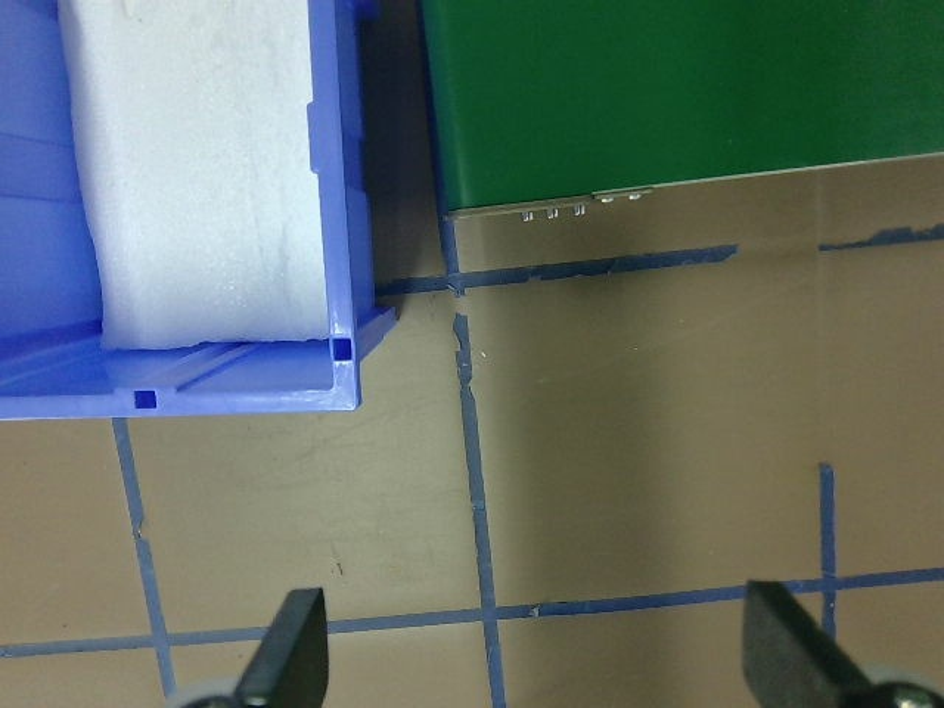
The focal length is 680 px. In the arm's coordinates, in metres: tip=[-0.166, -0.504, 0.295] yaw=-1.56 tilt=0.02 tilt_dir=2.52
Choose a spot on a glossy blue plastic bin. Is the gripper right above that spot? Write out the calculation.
Glossy blue plastic bin: at (56, 375)
Where the gripper would land: (502, 386)
Offset right in the image ≈ -0.236 m
Offset up in the image ≈ 0.028 m
Image right, in the arm's axes = (cos(yaw), sin(yaw)) = (cos(-1.56), sin(-1.56)) = (0.011, -1.000)
Image up, in the arm's axes = (-sin(yaw), cos(yaw)) = (1.000, 0.011)
Move = offset right × image right + offset up × image up = -0.236 × (0.011, -1.000) + 0.028 × (1.000, 0.011) = (0.025, 0.236) m
Target = tip + move = (-0.166, -0.504) + (0.025, 0.236) = (-0.141, -0.268) m
Distance to move = √(0.025² + 0.236²) = 0.237 m
Lined up (within 0.02 m)? 0.237 ≥ 0.02, so no
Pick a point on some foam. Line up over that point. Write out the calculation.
Foam: at (192, 89)
Where the gripper would land: (502, 386)
Offset right in the image ≈ -0.174 m
Offset up in the image ≈ 0.184 m
Image right, in the arm's axes = (cos(yaw), sin(yaw)) = (cos(-1.56), sin(-1.56)) = (0.011, -1.000)
Image up, in the arm's axes = (-sin(yaw), cos(yaw)) = (1.000, 0.011)
Move = offset right × image right + offset up × image up = -0.174 × (0.011, -1.000) + 0.184 × (1.000, 0.011) = (0.182, 0.176) m
Target = tip + move = (-0.166, -0.504) + (0.182, 0.176) = (0.016, -0.328) m
Distance to move = √(0.182² + 0.176²) = 0.253 m
Lined up before moving (within 0.02 m)? 0.253 ≥ 0.02, so no
